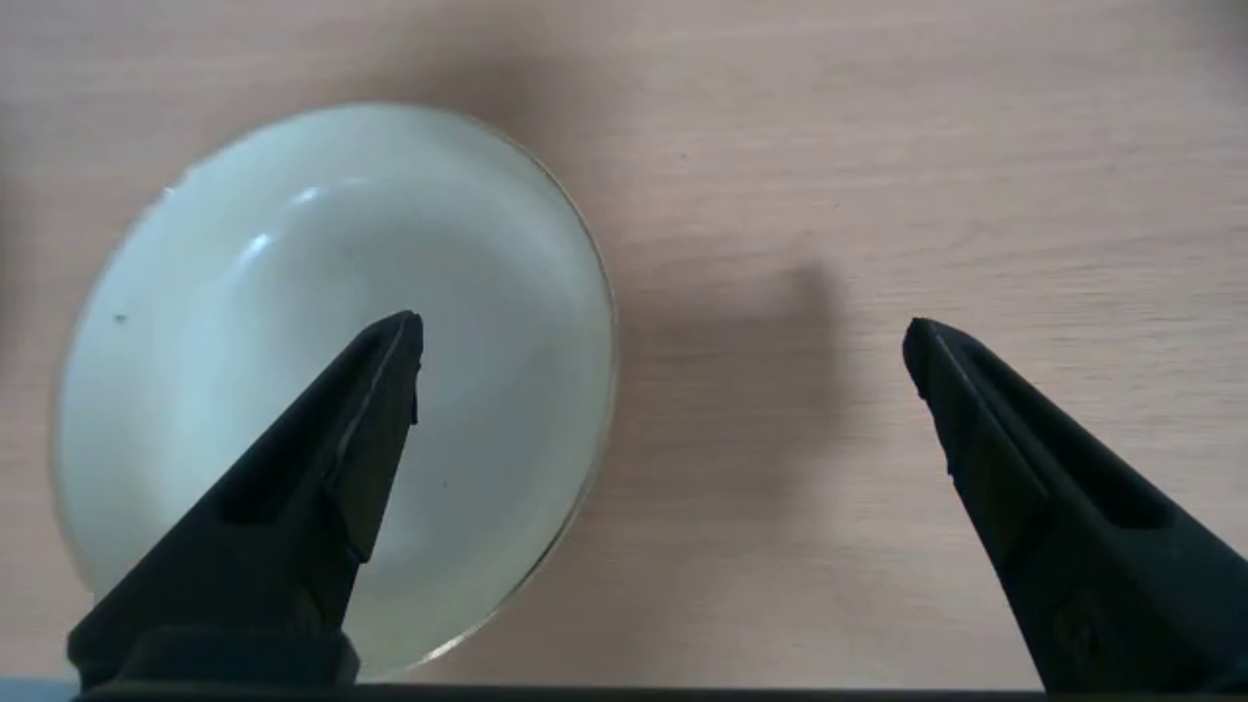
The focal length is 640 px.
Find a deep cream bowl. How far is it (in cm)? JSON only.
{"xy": [371, 213], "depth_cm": 20.0}
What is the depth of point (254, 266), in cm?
19.6
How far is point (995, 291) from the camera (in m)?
0.178
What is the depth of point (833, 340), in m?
0.180
